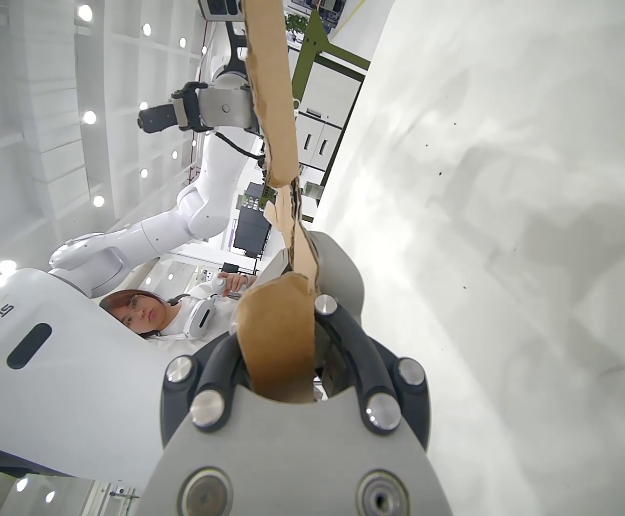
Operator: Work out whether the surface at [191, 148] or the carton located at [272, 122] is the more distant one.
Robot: The surface at [191, 148], by depth.
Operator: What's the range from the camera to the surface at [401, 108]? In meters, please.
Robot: Roughly 0.342 m from the viewpoint.
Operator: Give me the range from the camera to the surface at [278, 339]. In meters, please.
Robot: Looks like 0.073 m.
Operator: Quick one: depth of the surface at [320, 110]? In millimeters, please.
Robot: Somewhere near 1319 mm.
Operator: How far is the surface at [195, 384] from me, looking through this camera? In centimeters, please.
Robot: The surface at [195, 384] sits about 6.6 cm away.
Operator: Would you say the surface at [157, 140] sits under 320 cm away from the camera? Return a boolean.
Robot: false
